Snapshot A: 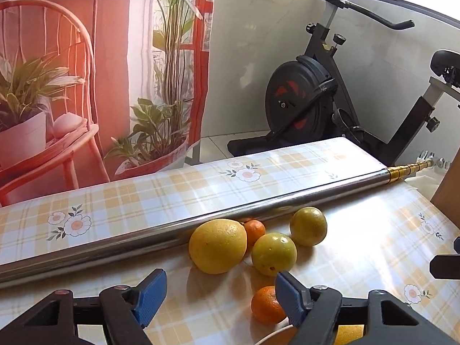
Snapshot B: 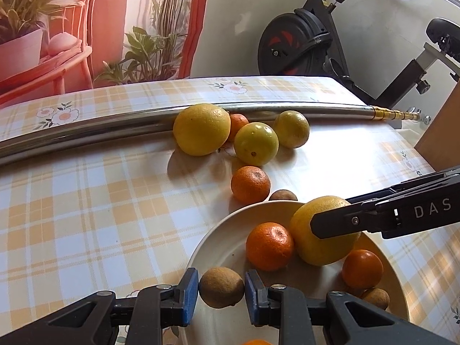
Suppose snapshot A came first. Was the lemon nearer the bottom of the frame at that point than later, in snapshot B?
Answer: yes
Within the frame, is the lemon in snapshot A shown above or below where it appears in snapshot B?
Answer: below
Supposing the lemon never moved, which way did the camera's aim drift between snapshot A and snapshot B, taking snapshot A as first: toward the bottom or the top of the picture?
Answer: the bottom
